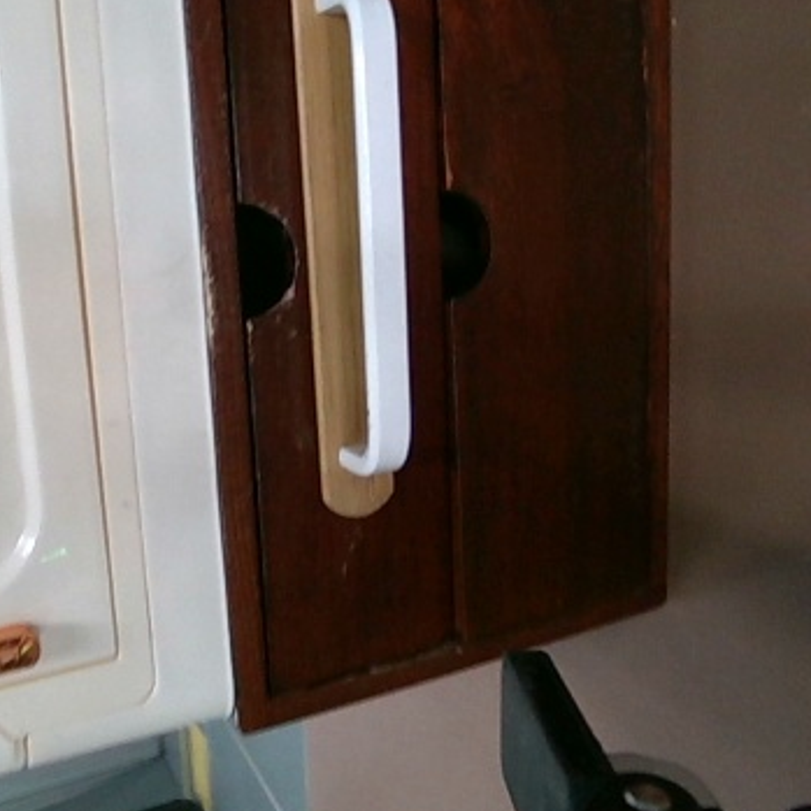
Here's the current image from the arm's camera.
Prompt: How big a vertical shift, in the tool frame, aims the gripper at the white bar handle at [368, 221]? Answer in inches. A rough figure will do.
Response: 3 inches up.

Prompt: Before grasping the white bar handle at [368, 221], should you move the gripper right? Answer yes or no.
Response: Yes.

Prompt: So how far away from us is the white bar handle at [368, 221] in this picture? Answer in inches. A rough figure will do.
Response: Around 11 inches.

